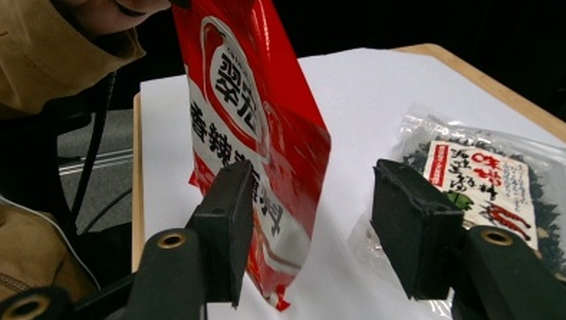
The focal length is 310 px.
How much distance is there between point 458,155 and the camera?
341 mm

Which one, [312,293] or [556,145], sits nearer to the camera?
[312,293]

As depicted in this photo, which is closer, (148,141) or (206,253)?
(206,253)

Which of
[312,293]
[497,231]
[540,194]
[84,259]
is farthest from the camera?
[84,259]

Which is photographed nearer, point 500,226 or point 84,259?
point 500,226

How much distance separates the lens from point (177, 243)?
0.067m

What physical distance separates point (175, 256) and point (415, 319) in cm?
23.9

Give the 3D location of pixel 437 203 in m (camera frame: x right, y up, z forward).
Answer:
(0.036, -0.010, 0.073)

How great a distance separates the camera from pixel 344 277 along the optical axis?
263mm

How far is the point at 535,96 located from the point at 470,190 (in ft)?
4.836

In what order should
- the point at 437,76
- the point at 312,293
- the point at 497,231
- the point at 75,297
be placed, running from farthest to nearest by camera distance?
the point at 437,76 → the point at 75,297 → the point at 312,293 → the point at 497,231

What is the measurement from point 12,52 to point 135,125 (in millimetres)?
172

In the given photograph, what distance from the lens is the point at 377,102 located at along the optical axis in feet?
1.495

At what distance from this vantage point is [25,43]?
0.836ft

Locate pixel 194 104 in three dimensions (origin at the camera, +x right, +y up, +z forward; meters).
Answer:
(-0.056, 0.036, 0.200)

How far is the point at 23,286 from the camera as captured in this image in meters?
0.209

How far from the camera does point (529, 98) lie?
1401 mm

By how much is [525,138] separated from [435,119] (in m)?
0.103

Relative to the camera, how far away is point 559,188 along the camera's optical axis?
31.4 centimetres

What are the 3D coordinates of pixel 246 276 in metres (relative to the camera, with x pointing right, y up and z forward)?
(-0.031, -0.099, 0.265)

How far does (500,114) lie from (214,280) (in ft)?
1.617

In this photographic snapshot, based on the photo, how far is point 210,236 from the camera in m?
0.071

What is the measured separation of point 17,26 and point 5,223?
16.3cm
